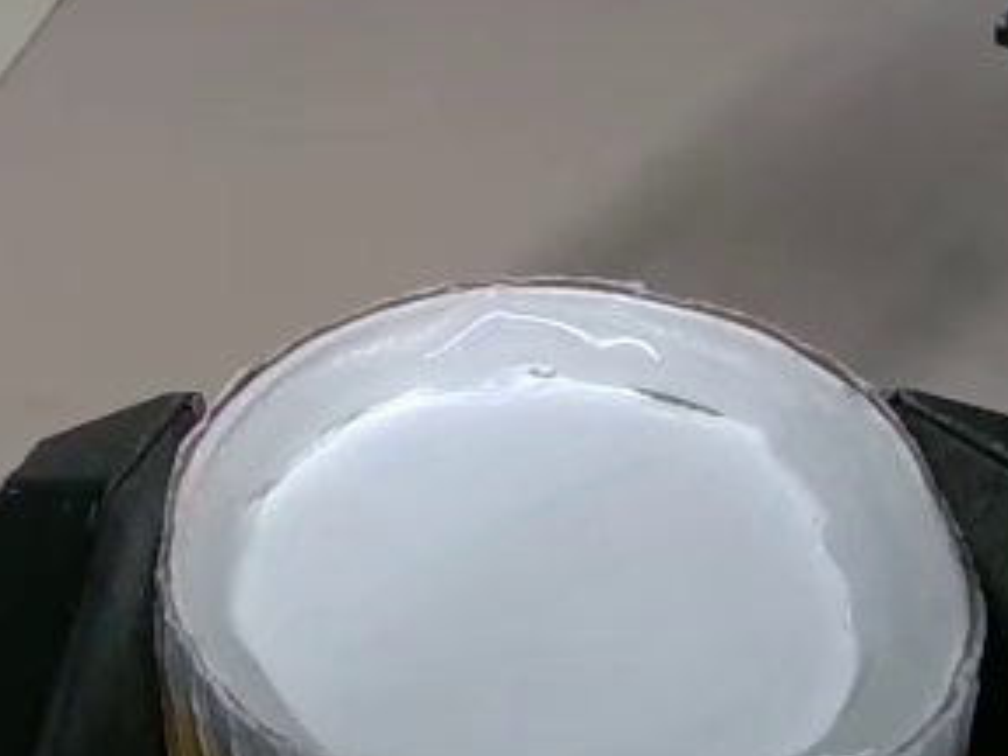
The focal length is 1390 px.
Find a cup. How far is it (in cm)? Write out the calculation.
Pixel: (575, 610)
Edges: (169, 733), (964, 733)
Size in pixels = 964 - 169 = 795 px
Actual size ≈ 4.5 cm
Distance from the camera = focal length · actual size / size in pixels = 1390 · 4.5 / 795 = 7.9 cm
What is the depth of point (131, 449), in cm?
8.9
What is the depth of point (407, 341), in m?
0.098
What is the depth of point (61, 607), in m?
0.072
